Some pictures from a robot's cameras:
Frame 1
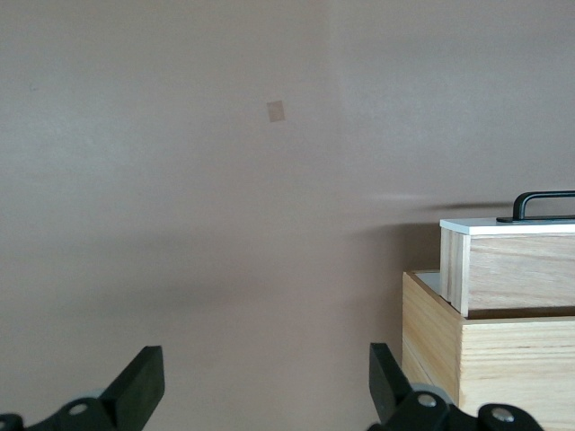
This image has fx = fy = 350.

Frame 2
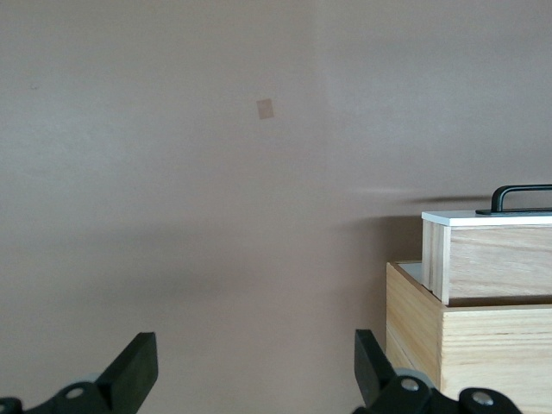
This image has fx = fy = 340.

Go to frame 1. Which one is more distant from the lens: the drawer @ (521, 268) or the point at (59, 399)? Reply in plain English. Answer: Depth comparison of the drawer @ (521, 268) and the point at (59, 399): the farther is the point at (59, 399).
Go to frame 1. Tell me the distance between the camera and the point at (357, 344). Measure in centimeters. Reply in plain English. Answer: The distance between the lens and the point at (357, 344) is 59.9 cm.
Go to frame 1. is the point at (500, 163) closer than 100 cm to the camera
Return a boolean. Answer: true
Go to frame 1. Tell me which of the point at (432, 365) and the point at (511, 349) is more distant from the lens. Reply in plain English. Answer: Of the point at (432, 365) and the point at (511, 349), the one with the larger depth is the point at (432, 365).
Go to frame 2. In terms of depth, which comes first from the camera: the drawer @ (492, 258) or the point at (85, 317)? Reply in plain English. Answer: Comparing the drawer @ (492, 258) with the point at (85, 317), the nearer to the camera is the drawer @ (492, 258).
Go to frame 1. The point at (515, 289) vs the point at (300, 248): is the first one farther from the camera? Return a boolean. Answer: false
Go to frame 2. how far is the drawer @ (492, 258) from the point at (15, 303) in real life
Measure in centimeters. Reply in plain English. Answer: The point at (15, 303) and the drawer @ (492, 258) are 76.5 cm apart.
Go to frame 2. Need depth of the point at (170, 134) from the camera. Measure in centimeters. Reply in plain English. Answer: The point at (170, 134) sits 55.2 cm from the camera.
